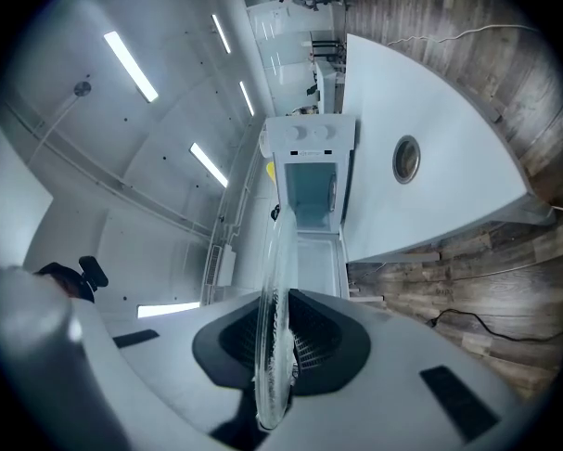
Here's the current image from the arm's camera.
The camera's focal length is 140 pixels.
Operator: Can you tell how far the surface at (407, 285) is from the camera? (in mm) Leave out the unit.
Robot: 869
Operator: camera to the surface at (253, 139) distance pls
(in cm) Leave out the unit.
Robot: 420
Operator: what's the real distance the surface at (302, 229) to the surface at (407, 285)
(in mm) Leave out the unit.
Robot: 1111
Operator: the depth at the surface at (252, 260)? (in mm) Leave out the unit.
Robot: 3486
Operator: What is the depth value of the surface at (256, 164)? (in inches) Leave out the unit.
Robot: 169
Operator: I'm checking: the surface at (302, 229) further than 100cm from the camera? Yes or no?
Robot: No.
